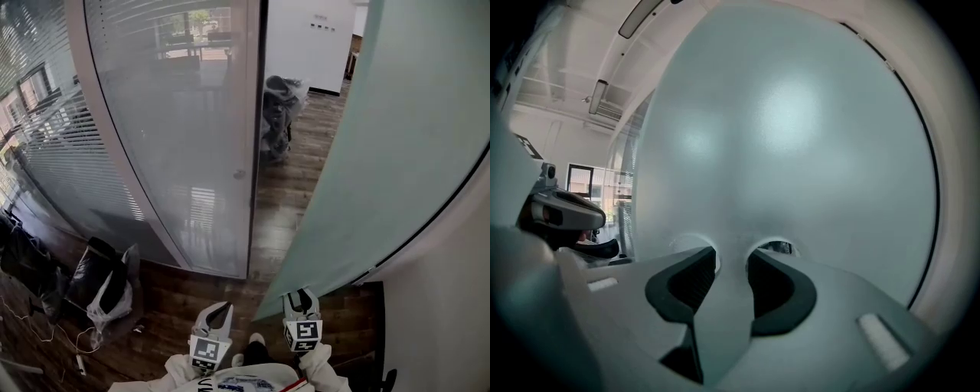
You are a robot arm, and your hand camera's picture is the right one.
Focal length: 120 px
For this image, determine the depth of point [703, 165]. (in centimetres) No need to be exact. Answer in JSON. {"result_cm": 12}
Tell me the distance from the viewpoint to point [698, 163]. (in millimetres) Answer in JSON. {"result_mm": 125}
